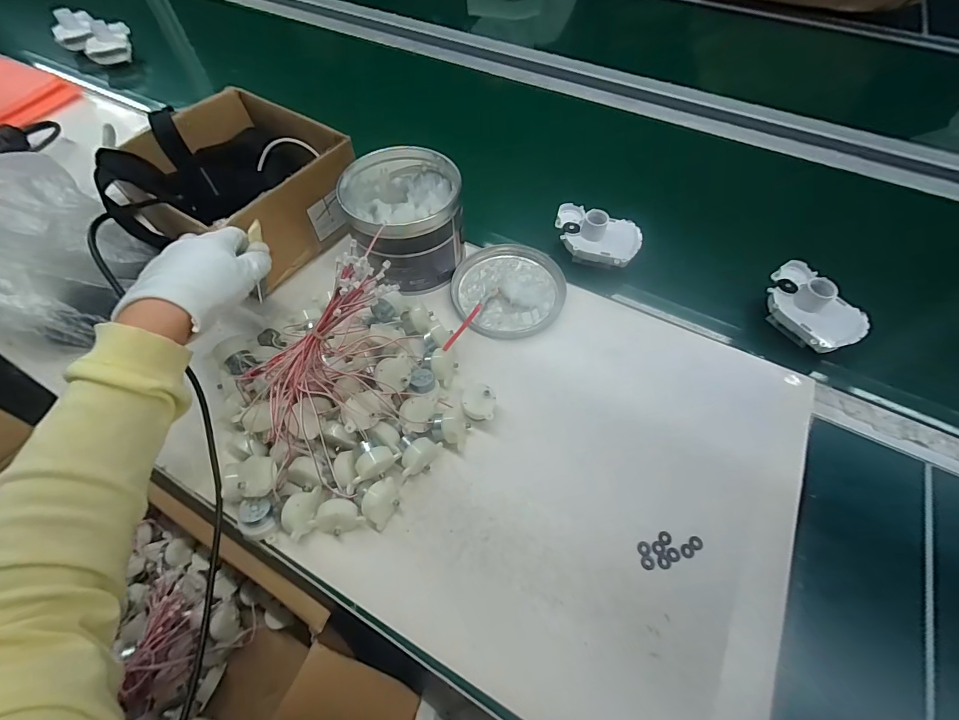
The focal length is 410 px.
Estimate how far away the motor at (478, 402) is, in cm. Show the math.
Edges: (478, 383), (478, 421)
True size: about 3.7 cm
Apparent size = 421 - 383 = 38 px
Distance = focal length * true size / apparent size = 410 * 3.7 / 38 = 39.9 cm
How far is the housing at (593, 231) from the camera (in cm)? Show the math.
Edges: (554, 225), (642, 244)
True size: about 11.0 cm
Apparent size = sqrt((642 - 554)^2 + (244 - 225)^2) = 90 px
Distance = focal length * true size / apparent size = 410 * 11.0 / 90 = 50.1 cm
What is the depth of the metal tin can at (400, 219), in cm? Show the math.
Edges: (401, 145), (402, 292)
True size: about 16.9 cm
Apparent size = sqrt((402 - 401)^2 + (292 - 145)^2) = 147 px
Distance = focal length * true size / apparent size = 410 * 16.9 / 147 = 47.1 cm
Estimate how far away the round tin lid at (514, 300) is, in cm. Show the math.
Edges: (450, 291), (566, 291)
True size: about 13.9 cm
Apparent size = 566 - 450 = 116 px
Distance = focal length * true size / apparent size = 410 * 13.9 / 116 = 49.1 cm
